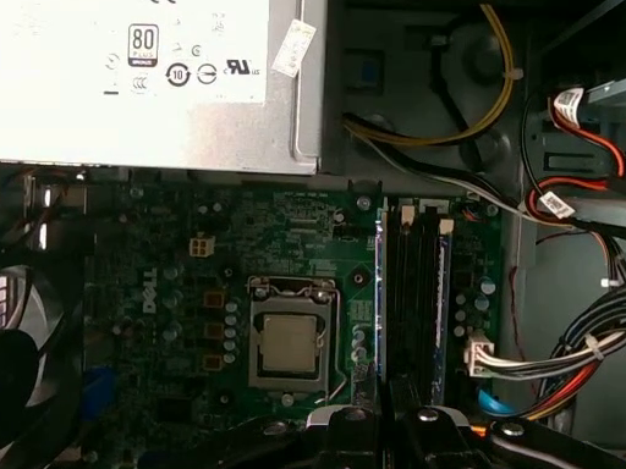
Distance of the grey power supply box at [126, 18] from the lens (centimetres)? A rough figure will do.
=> It's roughly 14 centimetres from the lens.
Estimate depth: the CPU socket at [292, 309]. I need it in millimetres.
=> The depth is 275 millimetres.
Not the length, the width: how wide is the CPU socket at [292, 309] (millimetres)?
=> 49 millimetres wide.
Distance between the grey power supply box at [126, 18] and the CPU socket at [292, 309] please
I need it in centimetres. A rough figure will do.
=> Best guess: 18 centimetres.
